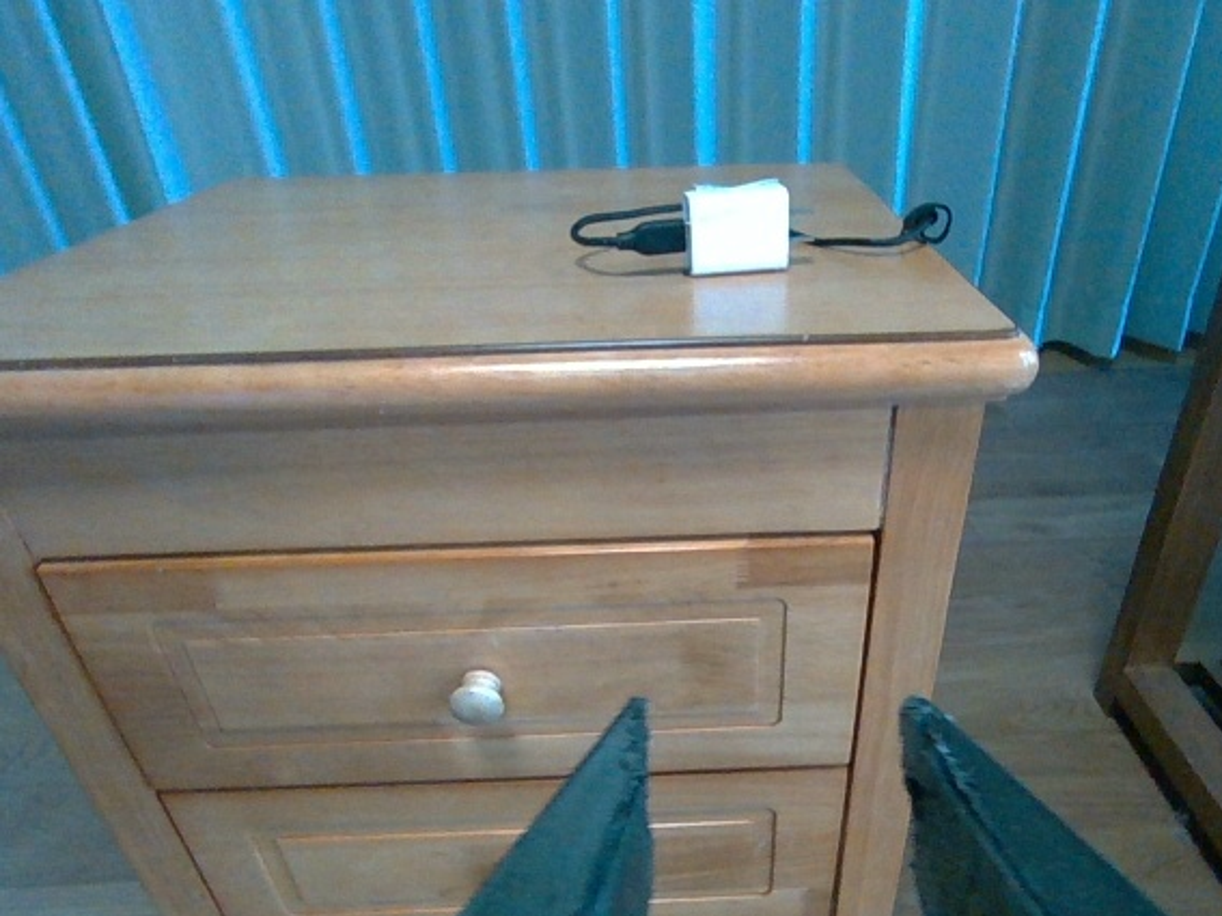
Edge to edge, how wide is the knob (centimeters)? For the knob, the width is 2.4 cm.
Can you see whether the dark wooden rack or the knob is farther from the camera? Depth comparison of the dark wooden rack and the knob: the farther is the dark wooden rack.
